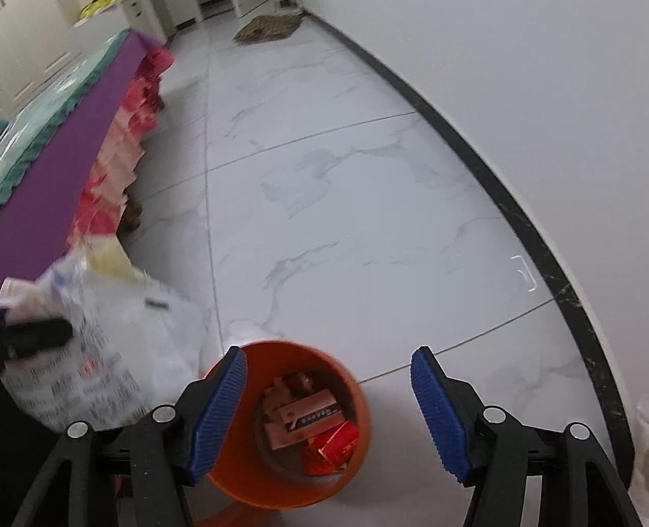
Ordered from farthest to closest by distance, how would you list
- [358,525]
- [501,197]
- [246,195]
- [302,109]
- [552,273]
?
[302,109] → [246,195] → [501,197] → [552,273] → [358,525]

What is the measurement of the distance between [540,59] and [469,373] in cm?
68.5

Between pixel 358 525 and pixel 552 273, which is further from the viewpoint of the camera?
pixel 552 273

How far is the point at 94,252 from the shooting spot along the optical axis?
0.15 m

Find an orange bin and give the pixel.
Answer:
(357,438)

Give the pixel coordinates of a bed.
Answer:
(71, 142)

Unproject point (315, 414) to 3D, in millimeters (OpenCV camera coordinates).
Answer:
(-17, 262, 503)

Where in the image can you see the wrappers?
(122, 336)

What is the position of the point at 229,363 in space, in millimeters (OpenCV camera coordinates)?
(-34, 36, 106)

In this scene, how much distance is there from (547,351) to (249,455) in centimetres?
67.0

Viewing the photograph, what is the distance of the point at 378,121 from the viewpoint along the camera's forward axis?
1014 millimetres

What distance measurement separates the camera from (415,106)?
1024 millimetres

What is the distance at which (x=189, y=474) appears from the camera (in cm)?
6.0

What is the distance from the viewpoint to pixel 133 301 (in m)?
0.14

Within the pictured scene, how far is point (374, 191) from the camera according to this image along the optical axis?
849 mm

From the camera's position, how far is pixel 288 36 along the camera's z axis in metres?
1.64

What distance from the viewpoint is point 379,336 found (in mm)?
653

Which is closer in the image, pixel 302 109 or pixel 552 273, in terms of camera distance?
pixel 552 273

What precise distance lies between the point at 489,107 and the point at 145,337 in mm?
861

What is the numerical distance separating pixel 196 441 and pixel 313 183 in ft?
2.84
